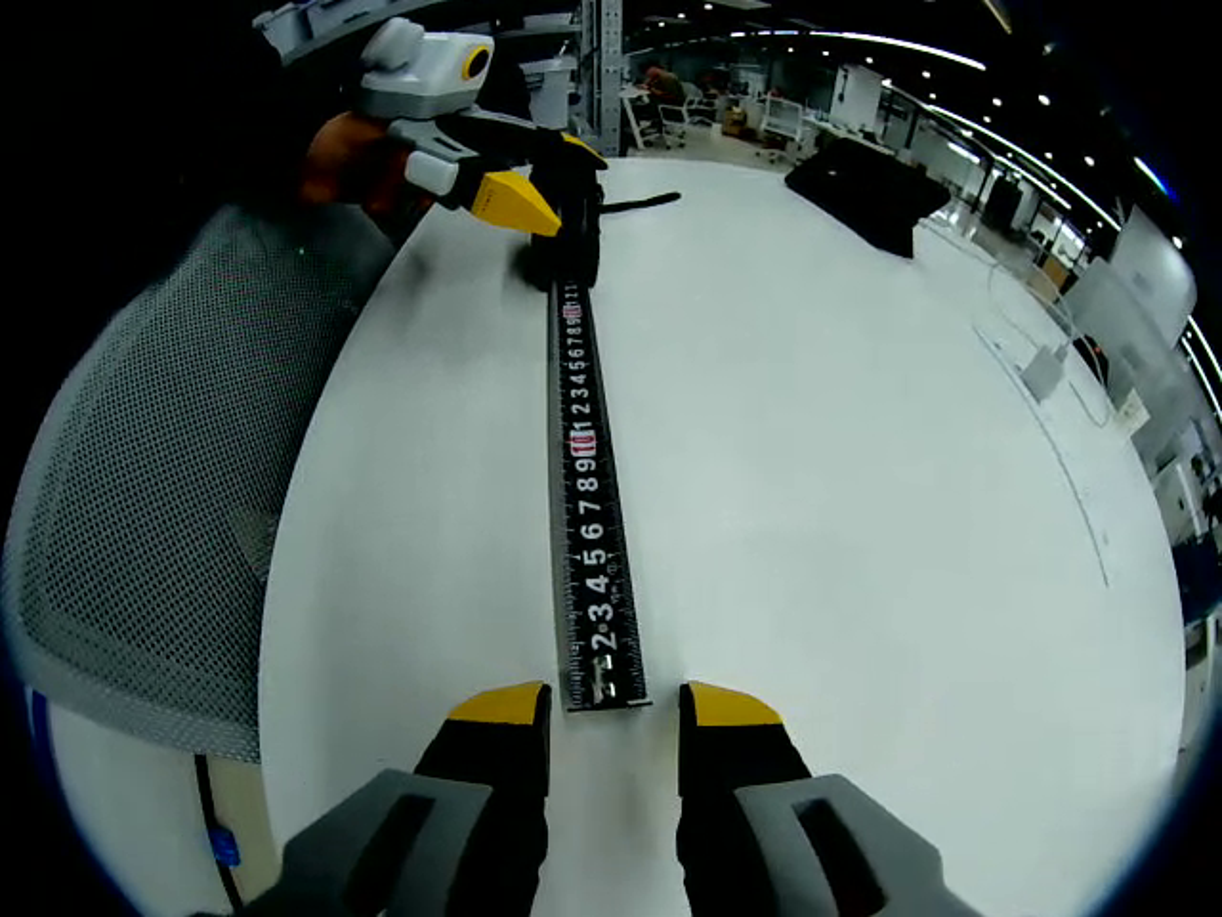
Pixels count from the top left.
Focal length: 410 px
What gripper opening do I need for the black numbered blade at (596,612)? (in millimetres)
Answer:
Around 25 mm
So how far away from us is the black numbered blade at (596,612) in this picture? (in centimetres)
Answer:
Around 12.8 cm
